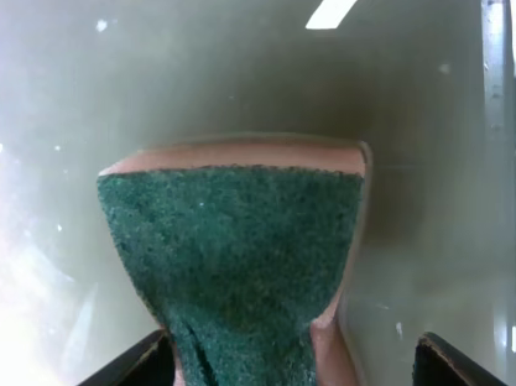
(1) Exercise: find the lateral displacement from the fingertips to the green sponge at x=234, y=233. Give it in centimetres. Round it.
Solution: left: 1 cm
